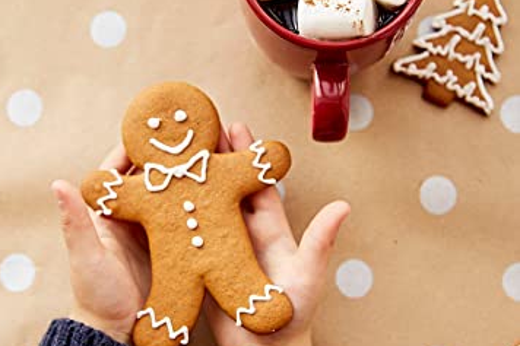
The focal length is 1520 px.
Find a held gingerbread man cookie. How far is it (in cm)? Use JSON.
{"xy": [190, 215], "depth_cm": 71.4}
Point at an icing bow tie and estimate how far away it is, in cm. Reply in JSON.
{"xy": [177, 173], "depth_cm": 71.5}
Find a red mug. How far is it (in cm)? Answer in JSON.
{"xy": [323, 51], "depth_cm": 68.3}
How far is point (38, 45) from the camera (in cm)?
78.8
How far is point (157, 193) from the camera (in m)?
0.716
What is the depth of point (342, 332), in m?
0.759
